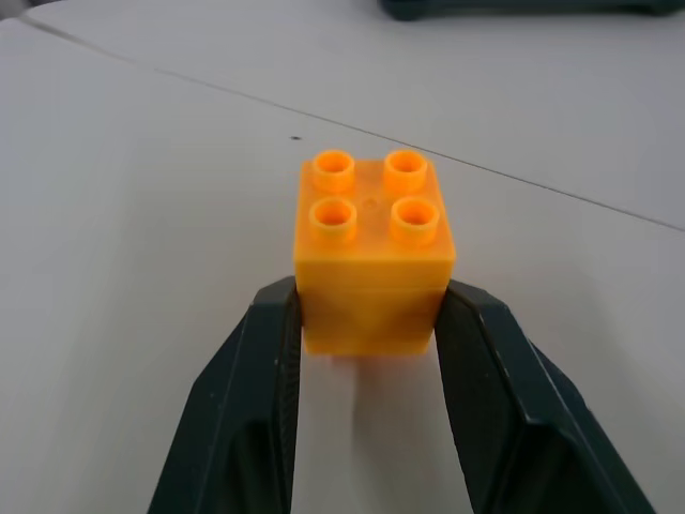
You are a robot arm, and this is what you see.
<question>Judging from the image, how far is the orange cube at pixel (373, 230) from point (412, 313)?
a) 2.1 cm
b) 1.0 cm</question>
<answer>a)</answer>
<question>Say which is more distant from the camera: point (325, 214) or point (227, 87).
a) point (325, 214)
b) point (227, 87)</question>
<answer>b)</answer>
<question>Tell me if the orange cube at pixel (373, 230) is nearer to the camera than 16 cm.
a) Yes
b) No</question>
<answer>a)</answer>
<question>Roughly how far is point (442, 247) from point (325, 214) in the actual scene?
a) 5.0 cm
b) 2.4 cm</question>
<answer>b)</answer>
<question>Out of point (405, 25) and point (451, 242), which is closer in?
a) point (451, 242)
b) point (405, 25)</question>
<answer>a)</answer>
<question>From this vantage point, how far off is point (336, 172)?
a) 15.7 cm
b) 9.6 cm</question>
<answer>b)</answer>
